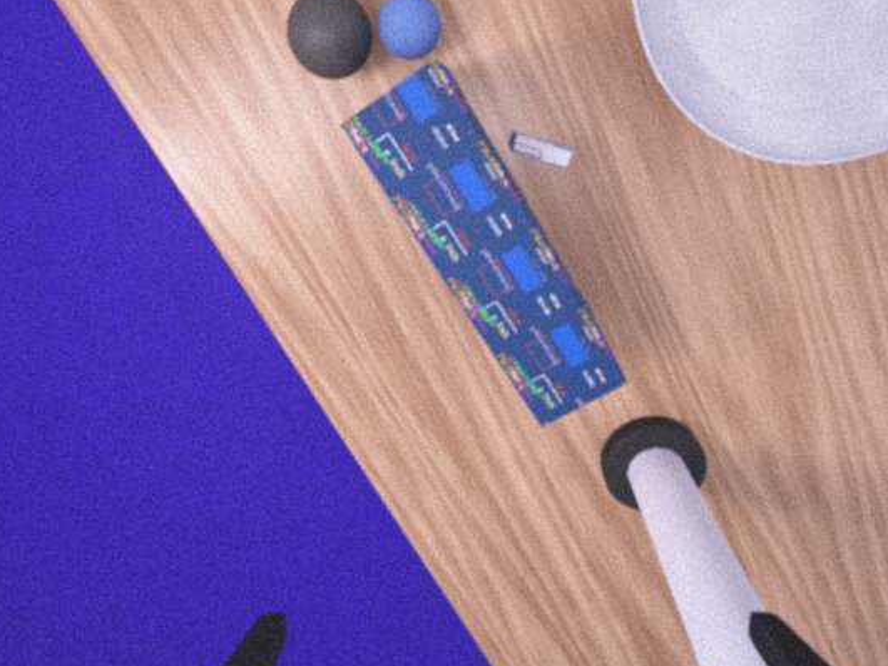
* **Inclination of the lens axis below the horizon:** 67°
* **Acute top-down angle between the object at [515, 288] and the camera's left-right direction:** 57°
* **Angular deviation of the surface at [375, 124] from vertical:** 90°
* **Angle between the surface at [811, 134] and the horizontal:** 36°
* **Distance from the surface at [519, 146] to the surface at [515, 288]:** 10.5cm
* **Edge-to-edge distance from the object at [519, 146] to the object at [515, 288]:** 0.9cm
